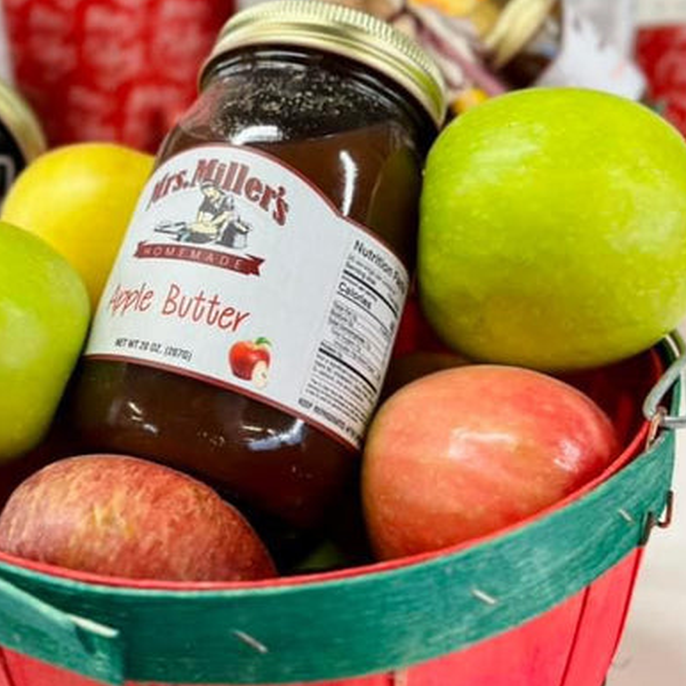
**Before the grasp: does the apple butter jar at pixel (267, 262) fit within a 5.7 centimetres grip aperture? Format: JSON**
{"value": false}

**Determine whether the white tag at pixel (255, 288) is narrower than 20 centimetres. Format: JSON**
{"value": true}

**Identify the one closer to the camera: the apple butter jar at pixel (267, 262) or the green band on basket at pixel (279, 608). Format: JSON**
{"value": "green band on basket"}

